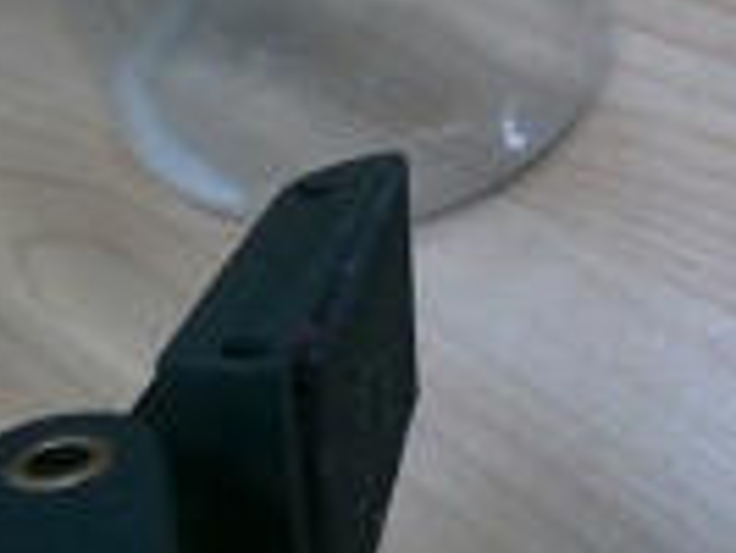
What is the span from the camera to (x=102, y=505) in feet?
0.226

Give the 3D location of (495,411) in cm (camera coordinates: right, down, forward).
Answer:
(1.6, 1.7, 15.0)

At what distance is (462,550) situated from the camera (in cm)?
14.1

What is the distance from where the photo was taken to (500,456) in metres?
0.146

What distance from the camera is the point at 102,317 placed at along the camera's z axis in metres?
0.171

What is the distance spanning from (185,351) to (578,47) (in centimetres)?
10.4

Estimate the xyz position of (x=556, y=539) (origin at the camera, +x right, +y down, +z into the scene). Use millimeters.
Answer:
(22, 30, 138)

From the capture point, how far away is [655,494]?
0.456ft

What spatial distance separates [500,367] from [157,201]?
5.9 cm

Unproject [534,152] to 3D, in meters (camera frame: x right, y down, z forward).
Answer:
(0.024, -0.018, 0.170)

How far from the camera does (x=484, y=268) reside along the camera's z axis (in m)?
0.163

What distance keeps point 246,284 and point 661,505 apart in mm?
73

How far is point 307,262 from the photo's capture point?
0.086 metres

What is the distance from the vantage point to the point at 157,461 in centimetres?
7.2

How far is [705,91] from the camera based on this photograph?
0.174m
